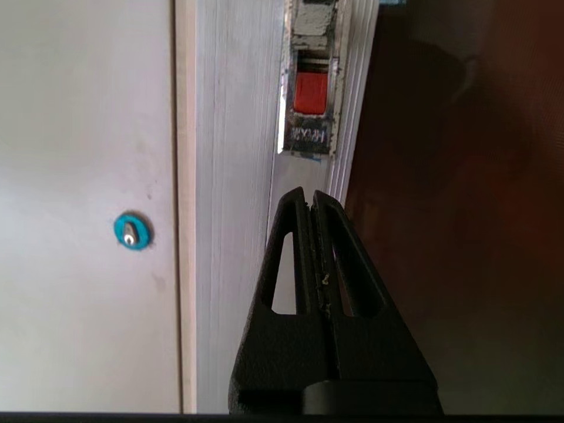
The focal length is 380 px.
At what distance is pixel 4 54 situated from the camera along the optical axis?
434mm

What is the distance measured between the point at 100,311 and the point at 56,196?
0.17 metres

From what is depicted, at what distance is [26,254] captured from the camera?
529 millimetres

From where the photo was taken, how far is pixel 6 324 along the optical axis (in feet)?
1.91

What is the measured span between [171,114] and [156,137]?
3.3 centimetres

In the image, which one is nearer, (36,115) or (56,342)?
(36,115)

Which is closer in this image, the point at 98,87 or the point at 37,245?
the point at 98,87

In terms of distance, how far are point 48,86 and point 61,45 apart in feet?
0.17

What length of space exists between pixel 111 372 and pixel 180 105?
418 millimetres

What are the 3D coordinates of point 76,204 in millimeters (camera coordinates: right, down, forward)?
(-265, -9, 485)

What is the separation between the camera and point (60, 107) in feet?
1.46

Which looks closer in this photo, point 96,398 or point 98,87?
point 98,87

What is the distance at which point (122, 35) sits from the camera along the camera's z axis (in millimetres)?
404

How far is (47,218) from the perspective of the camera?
0.50 metres

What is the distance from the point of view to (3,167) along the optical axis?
1.602 feet

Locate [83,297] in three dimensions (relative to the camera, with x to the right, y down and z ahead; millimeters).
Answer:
(-281, 122, 534)

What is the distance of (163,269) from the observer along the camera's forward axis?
1.619 ft
